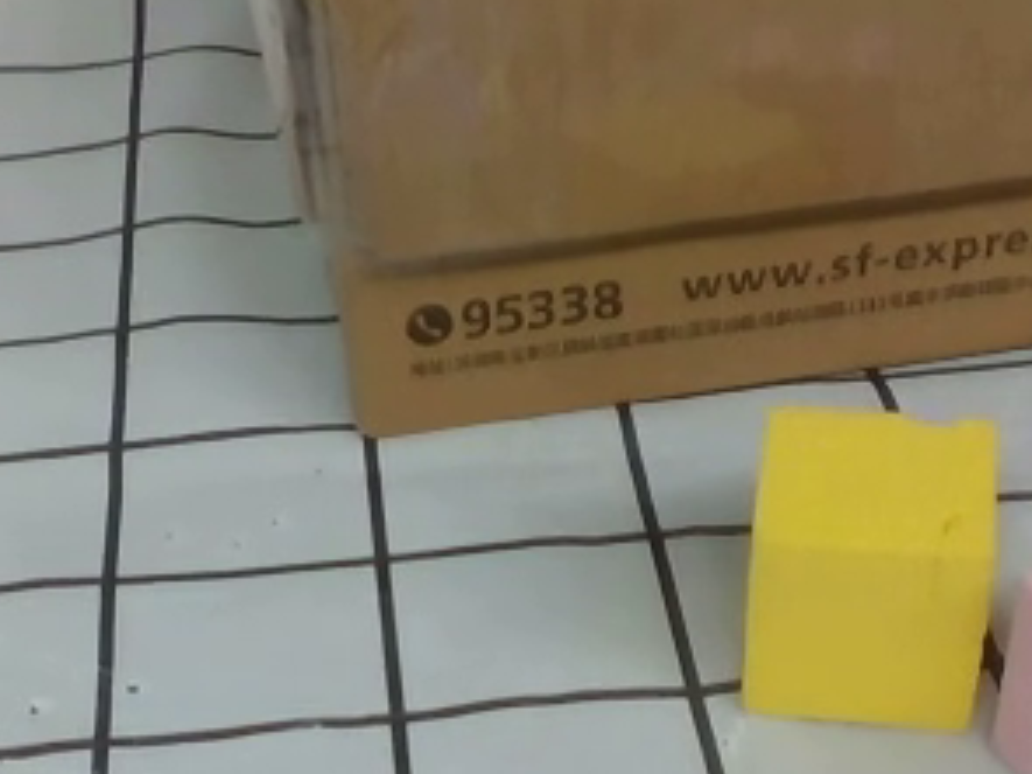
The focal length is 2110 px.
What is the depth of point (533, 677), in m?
0.353
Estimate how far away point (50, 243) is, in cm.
47.2
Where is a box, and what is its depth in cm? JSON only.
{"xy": [708, 64], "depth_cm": 35.6}
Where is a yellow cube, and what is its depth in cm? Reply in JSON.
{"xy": [879, 502], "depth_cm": 32.4}
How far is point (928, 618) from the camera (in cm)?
32.2
